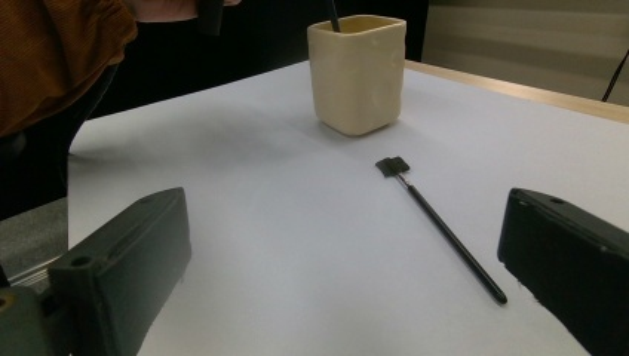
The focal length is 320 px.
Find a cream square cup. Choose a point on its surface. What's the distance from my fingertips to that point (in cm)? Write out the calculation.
Where the fingertips would meet: pixel (339, 196), depth ≈ 11.2 cm
Cream square cup: pixel (356, 55), depth ≈ 30.3 cm
Ahead = object depth − fingertip depth = 30.3 − 11.2 = 19.1 cm
Right of the fingertips ≈ 3.2 cm
Down from the fingertips ≈ -12.1 cm
Distance = √(ahead² + right² + down²) = √(19.1² + 3.2² + (-12.1)²) = 22.8 cm
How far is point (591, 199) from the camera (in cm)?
24.2
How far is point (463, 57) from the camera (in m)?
1.481
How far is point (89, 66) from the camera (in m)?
0.309
